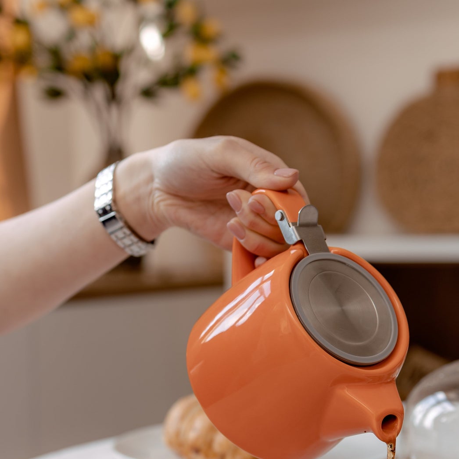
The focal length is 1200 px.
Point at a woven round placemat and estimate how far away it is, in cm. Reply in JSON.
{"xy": [296, 140], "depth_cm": 247.8}
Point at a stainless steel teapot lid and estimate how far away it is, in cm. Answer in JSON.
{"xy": [338, 297], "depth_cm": 77.3}
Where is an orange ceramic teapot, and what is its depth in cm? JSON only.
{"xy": [299, 346], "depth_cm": 74.0}
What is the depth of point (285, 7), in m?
2.531
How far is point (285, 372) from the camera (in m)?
0.745
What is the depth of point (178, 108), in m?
2.805
